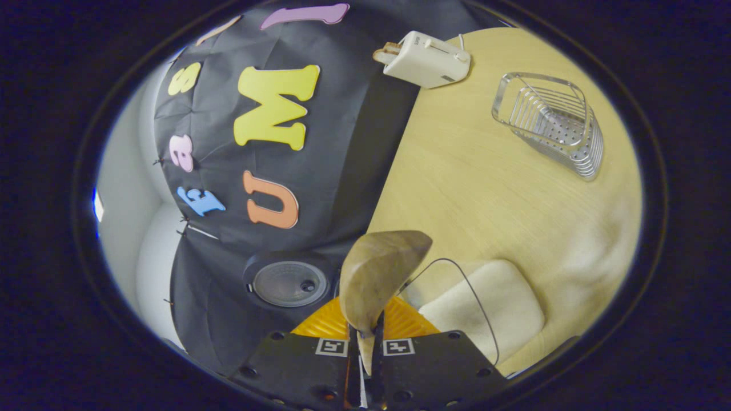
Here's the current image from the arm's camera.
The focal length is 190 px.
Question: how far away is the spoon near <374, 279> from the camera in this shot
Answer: From the lens, the spoon near <374, 279> is about 86 millimetres away.

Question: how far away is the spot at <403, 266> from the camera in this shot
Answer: From the lens, the spot at <403, 266> is about 86 millimetres away.

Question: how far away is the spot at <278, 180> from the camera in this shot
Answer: From the lens, the spot at <278, 180> is about 713 millimetres away.

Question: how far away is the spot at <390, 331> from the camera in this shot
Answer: From the lens, the spot at <390, 331> is about 85 millimetres away.

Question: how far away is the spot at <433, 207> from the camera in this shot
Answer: From the lens, the spot at <433, 207> is about 436 millimetres away.

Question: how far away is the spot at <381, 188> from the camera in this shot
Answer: From the lens, the spot at <381, 188> is about 801 millimetres away.

